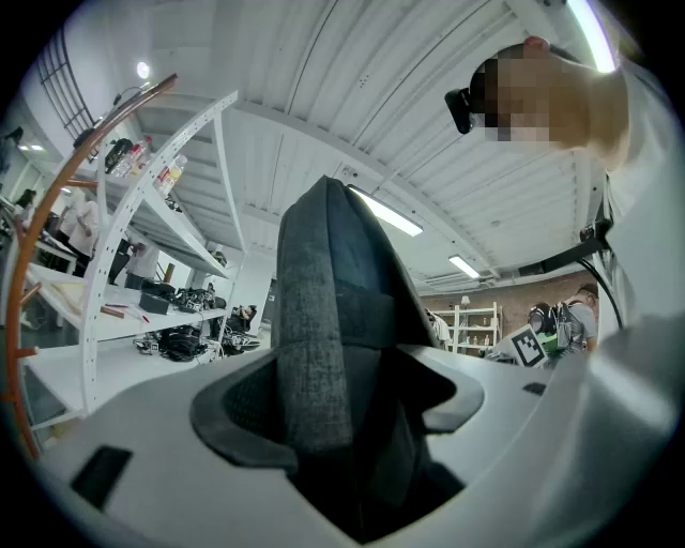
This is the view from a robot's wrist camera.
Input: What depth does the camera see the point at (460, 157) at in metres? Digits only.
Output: 1.21
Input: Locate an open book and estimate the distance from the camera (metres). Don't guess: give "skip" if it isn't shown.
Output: skip
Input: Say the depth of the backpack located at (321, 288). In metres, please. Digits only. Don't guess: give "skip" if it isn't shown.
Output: 0.10
